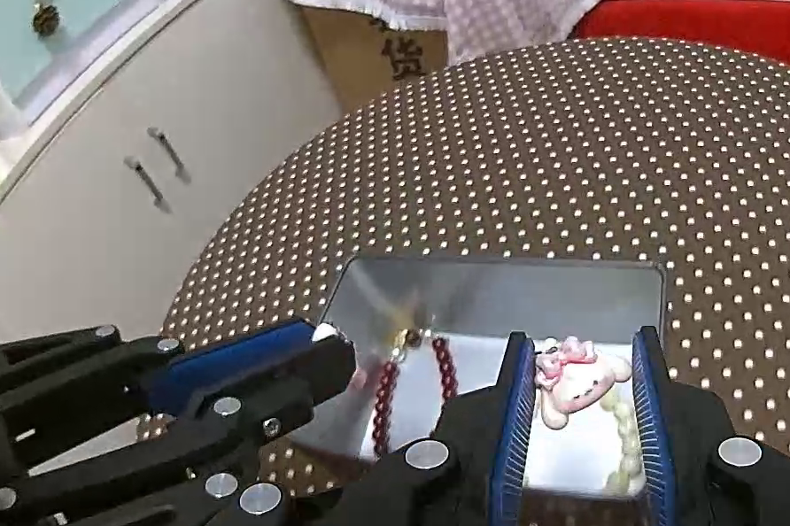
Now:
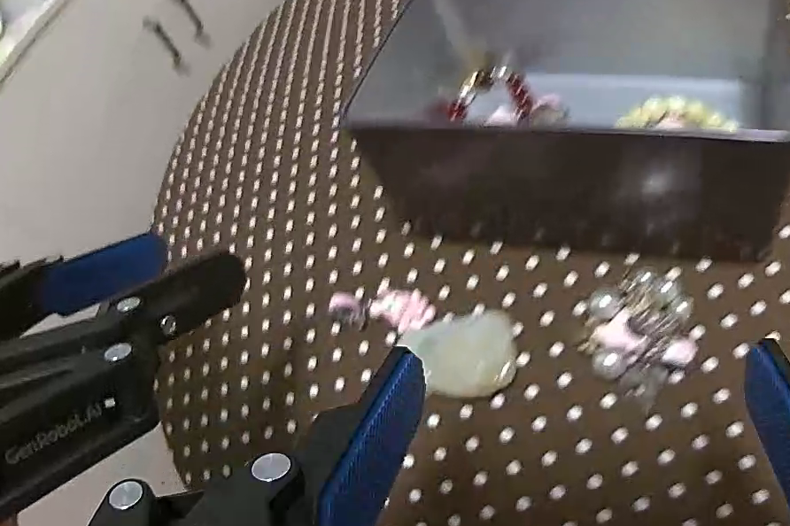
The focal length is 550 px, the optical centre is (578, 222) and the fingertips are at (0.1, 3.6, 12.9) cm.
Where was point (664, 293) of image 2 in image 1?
out of view
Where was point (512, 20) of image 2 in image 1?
[434, 287]
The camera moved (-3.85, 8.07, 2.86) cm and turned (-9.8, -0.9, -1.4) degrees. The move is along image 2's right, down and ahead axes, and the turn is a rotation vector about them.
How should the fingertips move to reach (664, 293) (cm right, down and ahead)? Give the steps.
Same point in image 1: out of view, so can't triangulate
Depth ≈ 18.5 cm
Right of the camera = (x - centre x) * depth / focal length = (664 - 578) * 18.5 / 550 = 2.9 cm
Down from the camera = (y - centre y) * depth / focal length = (293 - 222) * 18.5 / 550 = 2.4 cm
Offset = (right, down, depth) - fingertips = (2.9, 2.4, 18.5) - (0.1, 3.6, 12.9) = (2.8, -1.2, 5.6) cm
Between the fingers? no
